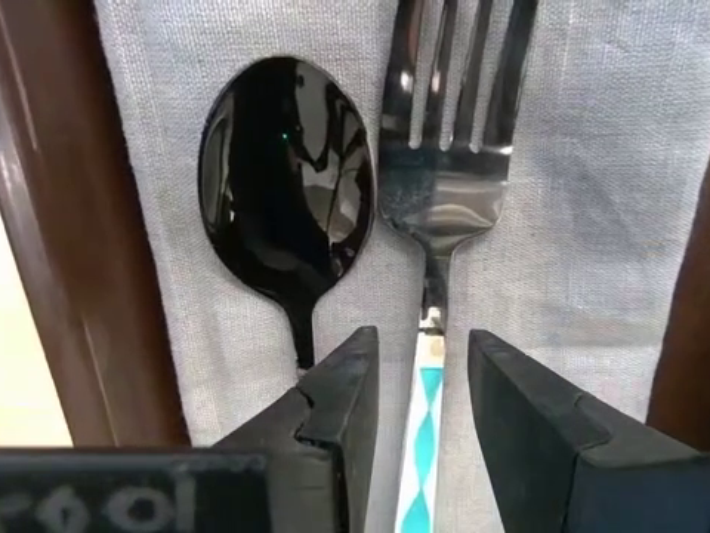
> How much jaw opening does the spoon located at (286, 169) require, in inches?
Around 1.3 inches, I'd say.
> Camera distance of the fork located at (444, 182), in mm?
About 97 millimetres.
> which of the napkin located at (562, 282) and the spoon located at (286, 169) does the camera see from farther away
The napkin, I'd say.
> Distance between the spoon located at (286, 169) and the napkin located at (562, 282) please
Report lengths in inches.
My estimate is 2.6 inches.
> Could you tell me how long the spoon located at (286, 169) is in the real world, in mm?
Best guess, 53 millimetres.
